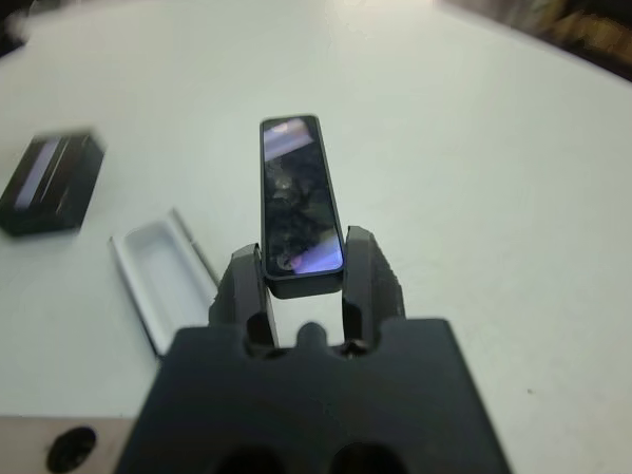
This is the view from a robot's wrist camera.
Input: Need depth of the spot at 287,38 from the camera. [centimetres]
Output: It's about 49 cm away.
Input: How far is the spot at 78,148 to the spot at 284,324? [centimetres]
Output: 24 cm
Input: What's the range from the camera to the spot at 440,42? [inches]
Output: Around 18 in.
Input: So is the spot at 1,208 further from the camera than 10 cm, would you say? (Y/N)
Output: Y
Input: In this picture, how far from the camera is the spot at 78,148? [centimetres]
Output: Its depth is about 28 cm.
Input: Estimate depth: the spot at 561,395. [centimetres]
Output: Maybe 17 cm.
